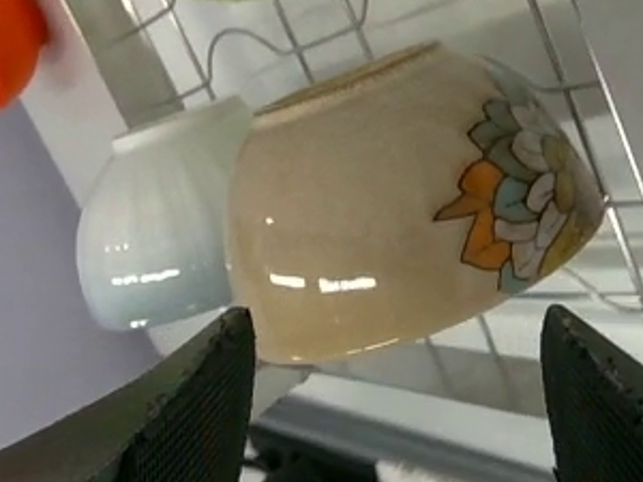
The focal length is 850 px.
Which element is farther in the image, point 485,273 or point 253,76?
point 253,76

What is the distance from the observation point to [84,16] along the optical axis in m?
0.410

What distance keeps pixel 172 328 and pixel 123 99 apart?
16.23 inches

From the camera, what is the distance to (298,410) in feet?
2.142

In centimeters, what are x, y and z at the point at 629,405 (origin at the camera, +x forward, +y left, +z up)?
(9.7, -3.6, -1.9)

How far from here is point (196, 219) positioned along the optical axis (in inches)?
11.74

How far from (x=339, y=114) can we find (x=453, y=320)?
0.058m

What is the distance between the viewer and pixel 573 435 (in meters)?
0.122

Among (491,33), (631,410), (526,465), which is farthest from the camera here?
(526,465)

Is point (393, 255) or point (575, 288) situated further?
point (575, 288)

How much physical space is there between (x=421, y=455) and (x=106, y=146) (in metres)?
0.350

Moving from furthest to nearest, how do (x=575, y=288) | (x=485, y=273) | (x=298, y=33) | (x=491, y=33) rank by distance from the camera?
(x=298, y=33) > (x=575, y=288) > (x=491, y=33) > (x=485, y=273)

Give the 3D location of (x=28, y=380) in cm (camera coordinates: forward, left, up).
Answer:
(83.9, 27.7, -13.2)

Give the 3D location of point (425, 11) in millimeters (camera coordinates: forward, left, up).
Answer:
(333, -42, 92)

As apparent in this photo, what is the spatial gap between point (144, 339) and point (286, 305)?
2.318 feet

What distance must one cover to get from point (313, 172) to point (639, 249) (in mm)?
157

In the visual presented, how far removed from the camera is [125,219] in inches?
12.13

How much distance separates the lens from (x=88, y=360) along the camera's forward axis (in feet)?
2.850

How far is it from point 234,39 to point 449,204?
0.929ft

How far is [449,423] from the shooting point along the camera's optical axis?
491 millimetres

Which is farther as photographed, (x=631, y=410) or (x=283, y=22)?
(x=283, y=22)

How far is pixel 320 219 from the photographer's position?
208 millimetres

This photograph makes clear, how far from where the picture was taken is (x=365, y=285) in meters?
0.204
